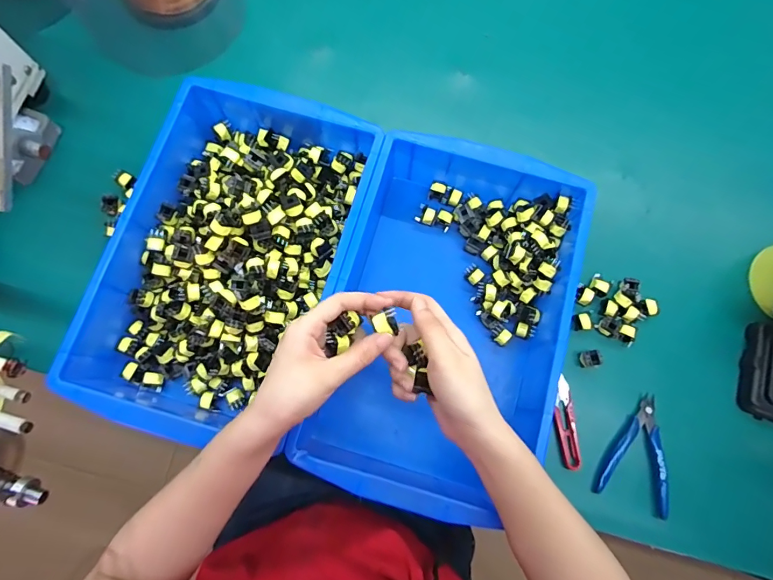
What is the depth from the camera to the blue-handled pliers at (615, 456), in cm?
47.7
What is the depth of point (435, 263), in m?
0.425
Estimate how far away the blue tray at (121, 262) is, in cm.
46.7
